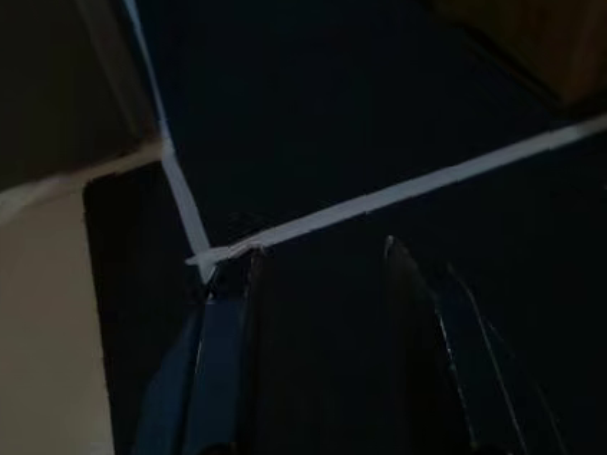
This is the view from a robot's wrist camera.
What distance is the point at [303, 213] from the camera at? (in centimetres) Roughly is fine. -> Around 100 centimetres
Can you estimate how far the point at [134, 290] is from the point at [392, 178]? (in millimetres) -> Around 473 millimetres
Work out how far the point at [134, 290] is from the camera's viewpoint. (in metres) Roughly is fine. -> Around 0.95 metres
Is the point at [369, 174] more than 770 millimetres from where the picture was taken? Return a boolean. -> True
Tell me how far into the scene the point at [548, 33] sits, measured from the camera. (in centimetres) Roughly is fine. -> Around 102 centimetres
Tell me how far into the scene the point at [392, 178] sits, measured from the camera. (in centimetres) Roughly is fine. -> Around 103 centimetres
